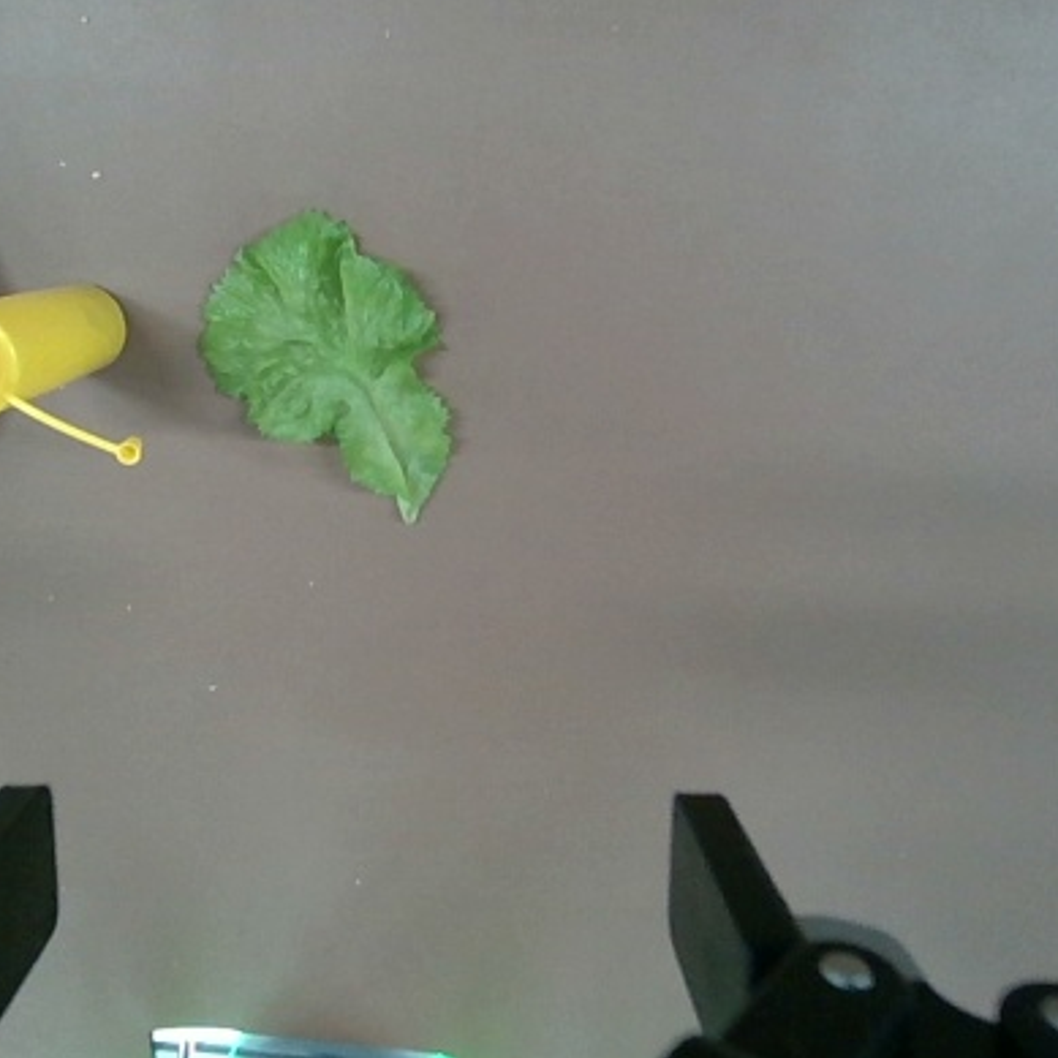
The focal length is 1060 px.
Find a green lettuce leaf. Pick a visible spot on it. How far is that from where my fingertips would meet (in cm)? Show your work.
Where the fingertips would meet: pixel (372, 817), depth: about 16.4 cm
Green lettuce leaf: pixel (316, 335), depth: about 55.3 cm
Forward = object depth - fingertip depth = 55.3 - 16.4 = 38.9 cm
Right of the fingertips: about -5.5 cm
Down from the fingertips: about -11.1 cm
Distance = sqrt(forward^2 + right^2 + down^2) = sqrt(38.9^2 + (-5.5)^2 + (-11.1)^2) = 40.8 cm
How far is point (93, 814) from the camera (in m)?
0.636
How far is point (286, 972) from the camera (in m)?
0.655
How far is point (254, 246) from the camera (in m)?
0.550
